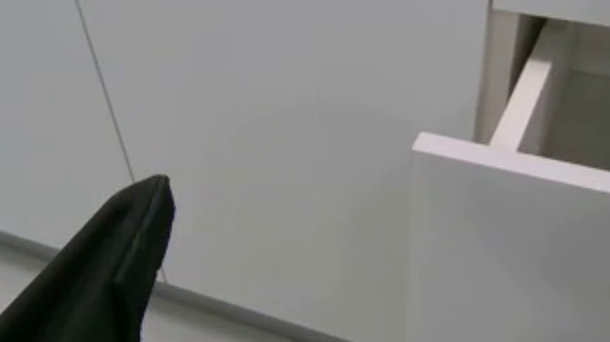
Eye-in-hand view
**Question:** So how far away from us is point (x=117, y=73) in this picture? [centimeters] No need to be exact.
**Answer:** 64

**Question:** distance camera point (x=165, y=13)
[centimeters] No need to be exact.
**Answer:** 58

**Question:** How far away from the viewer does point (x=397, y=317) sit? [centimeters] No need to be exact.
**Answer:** 66

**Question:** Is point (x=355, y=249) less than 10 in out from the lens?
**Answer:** No

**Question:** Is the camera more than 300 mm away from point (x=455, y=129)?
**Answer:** Yes

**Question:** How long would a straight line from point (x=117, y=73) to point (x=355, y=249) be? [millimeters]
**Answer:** 277

